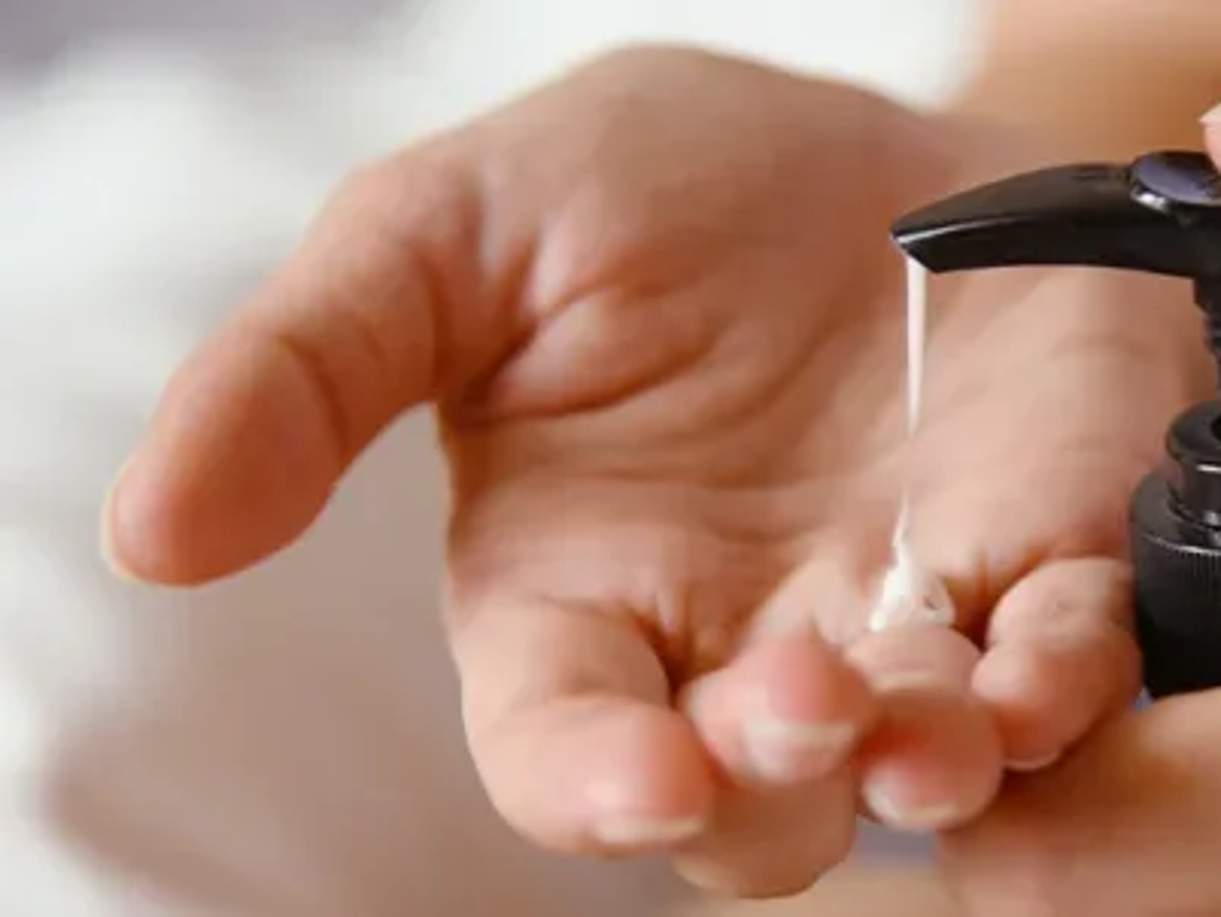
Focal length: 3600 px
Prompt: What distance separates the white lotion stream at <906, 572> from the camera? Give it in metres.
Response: 0.363 m.

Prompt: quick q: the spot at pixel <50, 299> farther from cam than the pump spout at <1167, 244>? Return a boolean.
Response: True

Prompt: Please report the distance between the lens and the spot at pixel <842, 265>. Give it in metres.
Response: 0.412 m.

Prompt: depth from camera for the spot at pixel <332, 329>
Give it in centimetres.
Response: 36.3 cm.

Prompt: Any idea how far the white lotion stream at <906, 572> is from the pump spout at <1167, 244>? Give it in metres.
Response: 0.059 m.

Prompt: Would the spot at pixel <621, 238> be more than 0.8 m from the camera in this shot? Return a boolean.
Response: False

